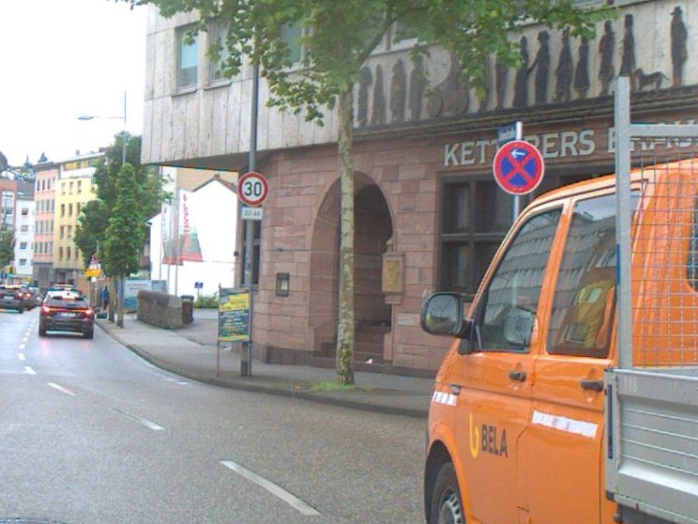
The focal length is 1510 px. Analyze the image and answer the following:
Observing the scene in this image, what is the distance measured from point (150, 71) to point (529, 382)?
33.1m

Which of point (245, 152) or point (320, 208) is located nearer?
point (320, 208)

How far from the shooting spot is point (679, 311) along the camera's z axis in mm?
4815

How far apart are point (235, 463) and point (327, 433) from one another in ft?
8.33

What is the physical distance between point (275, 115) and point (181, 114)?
471 centimetres

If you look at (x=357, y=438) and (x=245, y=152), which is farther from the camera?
(x=245, y=152)

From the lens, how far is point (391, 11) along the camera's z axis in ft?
76.1

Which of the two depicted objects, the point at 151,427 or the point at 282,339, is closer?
the point at 151,427

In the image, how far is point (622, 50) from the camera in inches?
945

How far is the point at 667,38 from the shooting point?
23174 millimetres

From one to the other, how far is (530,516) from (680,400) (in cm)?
177

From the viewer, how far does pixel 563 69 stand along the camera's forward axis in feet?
82.3

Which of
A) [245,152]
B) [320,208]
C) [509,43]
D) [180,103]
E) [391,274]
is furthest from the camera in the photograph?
[180,103]

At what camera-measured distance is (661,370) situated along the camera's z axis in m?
4.96

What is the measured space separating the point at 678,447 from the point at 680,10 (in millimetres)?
19173

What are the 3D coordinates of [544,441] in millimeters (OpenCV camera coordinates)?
(760, 672, 6010)

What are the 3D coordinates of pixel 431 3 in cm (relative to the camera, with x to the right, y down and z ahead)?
(134, -404, 2507)

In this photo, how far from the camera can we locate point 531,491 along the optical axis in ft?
20.3

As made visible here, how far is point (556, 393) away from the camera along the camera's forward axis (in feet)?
19.5

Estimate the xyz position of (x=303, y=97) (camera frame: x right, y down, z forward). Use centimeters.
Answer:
(-79, -274, 2646)

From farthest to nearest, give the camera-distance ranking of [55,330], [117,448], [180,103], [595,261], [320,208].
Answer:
[55,330] → [180,103] → [320,208] → [117,448] → [595,261]

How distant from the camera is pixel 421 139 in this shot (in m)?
29.0

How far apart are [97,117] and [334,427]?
52213 millimetres
